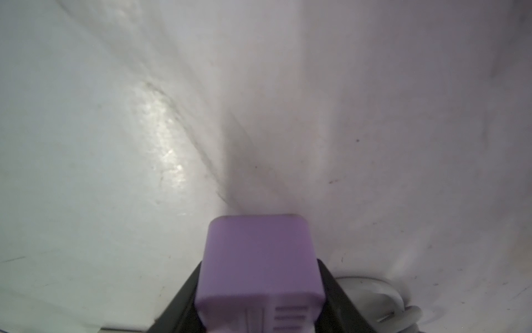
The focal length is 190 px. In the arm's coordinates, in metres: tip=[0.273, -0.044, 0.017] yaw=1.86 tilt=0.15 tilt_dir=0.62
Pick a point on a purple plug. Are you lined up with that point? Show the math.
Purple plug: at (255, 247)
Going straight down, the gripper lands at: (262, 259)
Offset right in the image ≈ -0.003 m
Offset up in the image ≈ 0.029 m
Image right, in the arm's axes = (cos(yaw), sin(yaw)) = (cos(1.86), sin(1.86)) = (-0.285, 0.958)
Image up, in the arm's axes = (-sin(yaw), cos(yaw)) = (-0.958, -0.285)
Move = offset right · image right + offset up · image up = -0.003 · (-0.285, 0.958) + 0.029 · (-0.958, -0.285) = (-0.027, -0.011) m
Goal = tip + move = (0.273, -0.044) + (-0.027, -0.011) = (0.246, -0.055) m
Length of the move = √((-0.027)² + (-0.011)²) = 0.029 m
Lined up (within 0.02 m)? 0.029 ≥ 0.02, so no
